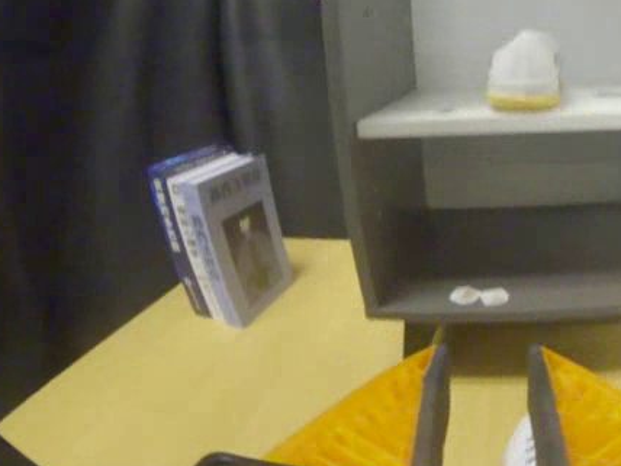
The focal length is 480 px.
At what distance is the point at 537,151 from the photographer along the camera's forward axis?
574mm

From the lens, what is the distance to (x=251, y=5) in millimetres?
900

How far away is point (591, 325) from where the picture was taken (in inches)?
20.30

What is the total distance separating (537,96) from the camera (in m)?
0.325

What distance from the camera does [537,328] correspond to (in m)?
0.546

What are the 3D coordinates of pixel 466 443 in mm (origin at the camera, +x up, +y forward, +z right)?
(-239, 407, 127)

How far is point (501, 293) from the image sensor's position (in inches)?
16.89

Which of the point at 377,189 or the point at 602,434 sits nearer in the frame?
the point at 602,434

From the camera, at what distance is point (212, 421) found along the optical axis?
0.505 metres

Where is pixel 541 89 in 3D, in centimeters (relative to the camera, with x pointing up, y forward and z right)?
(12.9, 32.2, 17.6)

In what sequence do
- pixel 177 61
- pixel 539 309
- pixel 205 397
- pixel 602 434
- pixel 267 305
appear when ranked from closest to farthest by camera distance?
pixel 602 434 → pixel 539 309 → pixel 205 397 → pixel 267 305 → pixel 177 61

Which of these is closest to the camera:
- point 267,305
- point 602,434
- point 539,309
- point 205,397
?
point 602,434

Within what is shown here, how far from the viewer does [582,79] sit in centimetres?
51.1

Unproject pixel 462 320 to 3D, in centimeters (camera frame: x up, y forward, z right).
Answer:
(-9.6, 42.4, 13.5)

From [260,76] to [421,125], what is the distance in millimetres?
667

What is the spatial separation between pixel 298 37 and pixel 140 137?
0.381 metres

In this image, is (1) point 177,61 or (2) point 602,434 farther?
(1) point 177,61

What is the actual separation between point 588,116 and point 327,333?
47.1 cm

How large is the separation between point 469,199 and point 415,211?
10.3cm

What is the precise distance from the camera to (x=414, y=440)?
3.99 inches

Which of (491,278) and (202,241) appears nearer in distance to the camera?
(491,278)

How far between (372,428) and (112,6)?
0.904m

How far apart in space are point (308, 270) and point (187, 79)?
501mm
